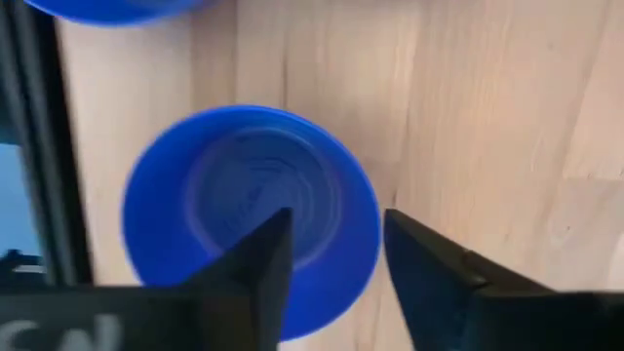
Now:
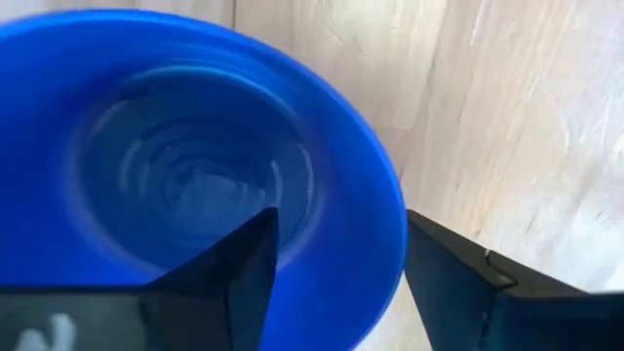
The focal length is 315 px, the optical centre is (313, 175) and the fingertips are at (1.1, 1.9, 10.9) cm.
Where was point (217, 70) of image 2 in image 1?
[277, 129]
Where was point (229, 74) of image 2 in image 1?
[283, 131]
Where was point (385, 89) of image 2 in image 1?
[378, 137]
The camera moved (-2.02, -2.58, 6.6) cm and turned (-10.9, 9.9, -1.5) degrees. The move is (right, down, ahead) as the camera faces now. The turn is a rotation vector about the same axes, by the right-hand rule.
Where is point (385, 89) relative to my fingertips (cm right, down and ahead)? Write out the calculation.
Same point in image 1: (378, 137)
Lens distortion: small
With the camera's turn undone = (378, 137) rotated by (10.9, -9.9, 1.5) degrees = (326, 76)
Parallax in x = 326 - 385 = -59 px
Pixels from centre = 326 - 313 = 13 px
Depth = (focal length * move right - pixels from centre * move ahead) / parallax = (315 * (-2.02) - 13 * 6.6) / (-59) = (-636.3 - 85.8) / (-59) = -722.1 / (-59) = 12.2 cm
Right of the camera = (x - centre x) * depth / focal length = (385 - 313) * 12.2 / 315 = 2.8 cm
Down from the camera = (y - centre y) * depth / focal length = (89 - 175) * 12.2 / 315 = -3.3 cm
Offset = (right, down, depth) - fingertips = (2.8, -3.3, 12.2) - (1.1, 1.9, 10.9) = (1.7, -5.2, 1.3) cm
Is that point where the fingertips would close? no
